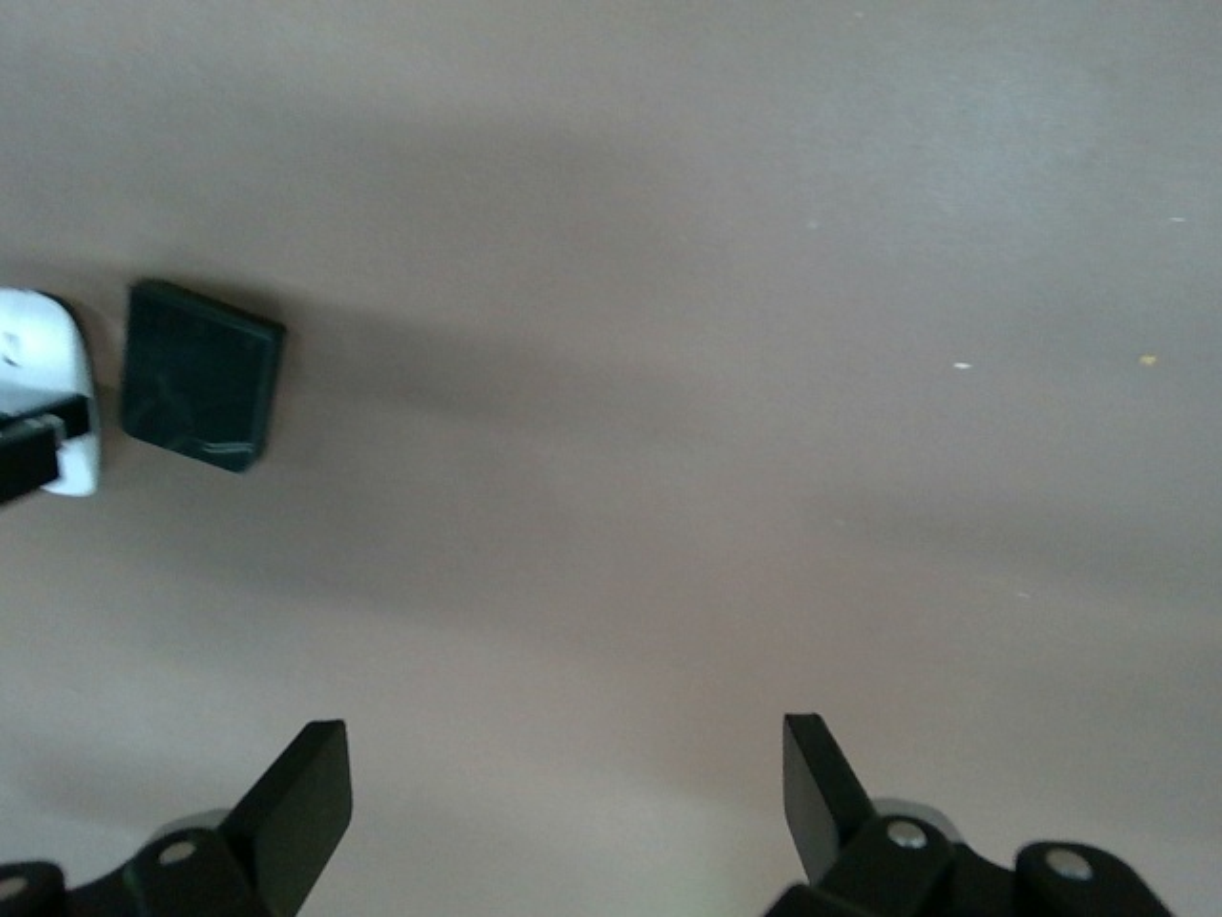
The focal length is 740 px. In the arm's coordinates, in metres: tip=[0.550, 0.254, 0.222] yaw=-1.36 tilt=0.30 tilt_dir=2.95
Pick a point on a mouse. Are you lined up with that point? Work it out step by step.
Mouse: at (37, 354)
Spot straight below the gripper: (642, 411)
Offset right in the image ≈ -0.308 m
Offset up in the image ≈ 0.029 m
Image right, in the arm's axes = (cos(yaw), sin(yaw)) = (cos(-1.36), sin(-1.36)) = (0.209, -0.978)
Image up, in the arm's axes = (-sin(yaw), cos(yaw)) = (0.978, 0.209)
Move = offset right · image right + offset up · image up = -0.308 · (0.209, -0.978) + 0.029 · (0.978, 0.209) = (-0.036, 0.307) m
New position = tip + move = (0.550, 0.254) + (-0.036, 0.307) = (0.514, 0.561) m
Length of the move = √((-0.036)² + 0.307²) = 0.309 m
Lined up (within 0.02 m)? 0.309 ≥ 0.02, so no
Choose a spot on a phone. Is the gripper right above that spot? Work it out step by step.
Phone: at (201, 373)
Spot straight below the gripper: (642, 411)
Offset right in the image ≈ -0.219 m
Offset up in the image ≈ 0.020 m
Image right, in the arm's axes = (cos(yaw), sin(yaw)) = (cos(-1.36), sin(-1.36)) = (0.209, -0.978)
Image up, in the arm's axes = (-sin(yaw), cos(yaw)) = (0.978, 0.209)
Move = offset right · image right + offset up · image up = -0.219 · (0.209, -0.978) + 0.020 · (0.978, 0.209) = (-0.026, 0.218) m
New position = tip + move = (0.550, 0.254) + (-0.026, 0.218) = (0.524, 0.472) m
Length of the move = √((-0.026)² + 0.218²) = 0.220 m
Lined up (within 0.02 m)? 0.220 ≥ 0.02, so no
